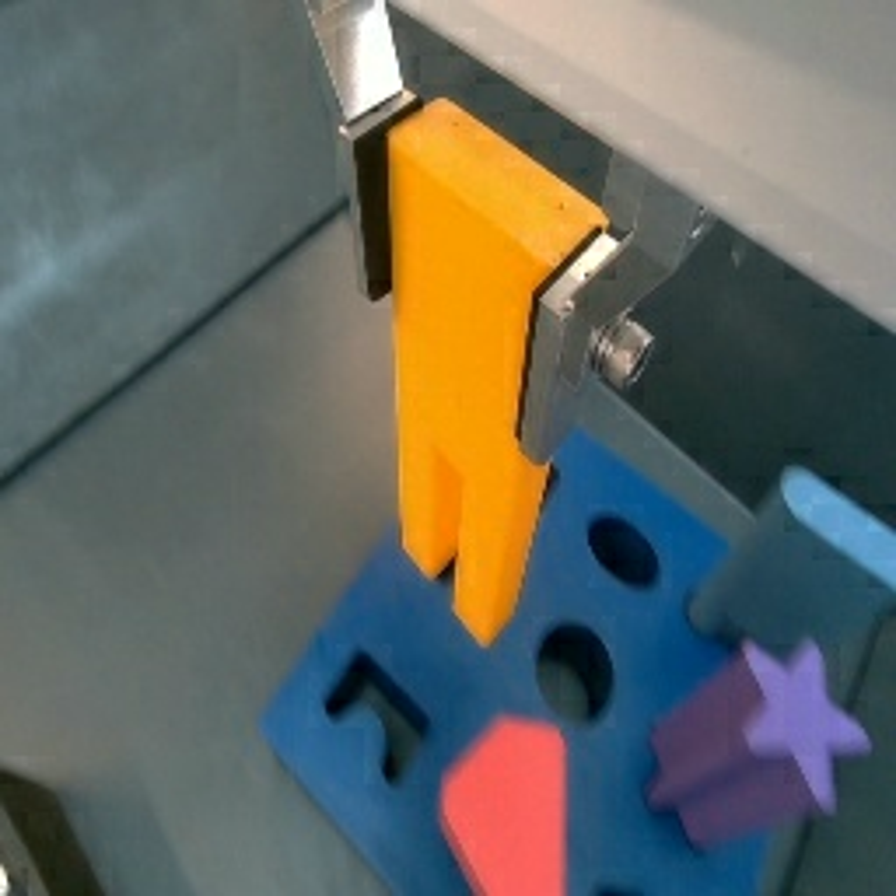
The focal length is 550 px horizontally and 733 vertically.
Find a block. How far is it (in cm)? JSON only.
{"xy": [505, 799], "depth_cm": 22.2}
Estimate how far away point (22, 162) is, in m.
0.390
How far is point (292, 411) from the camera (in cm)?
42.3
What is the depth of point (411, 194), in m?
0.131
